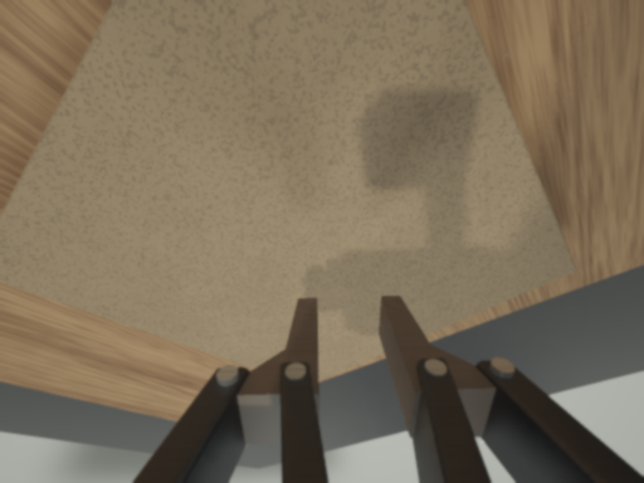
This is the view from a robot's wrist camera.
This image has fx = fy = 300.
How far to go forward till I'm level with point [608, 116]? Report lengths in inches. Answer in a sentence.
Moving straight along its axis, the tool tip reaches the level of point [608, 116] after 2 in.

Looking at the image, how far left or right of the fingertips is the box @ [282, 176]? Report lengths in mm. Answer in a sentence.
In the left-right direction, the box @ [282, 176] is displaced from the claw by 23 mm to the left.

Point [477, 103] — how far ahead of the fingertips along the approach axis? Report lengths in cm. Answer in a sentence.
Point [477, 103] lies ahead of the gripper tips, along the gripper axis, by 2 cm.

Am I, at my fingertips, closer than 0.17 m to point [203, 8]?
yes

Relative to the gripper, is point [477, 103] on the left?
no

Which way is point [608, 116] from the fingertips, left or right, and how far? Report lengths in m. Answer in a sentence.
The lateral shift required before the jaws line up with point [608, 116] is 0.11 m to the right.

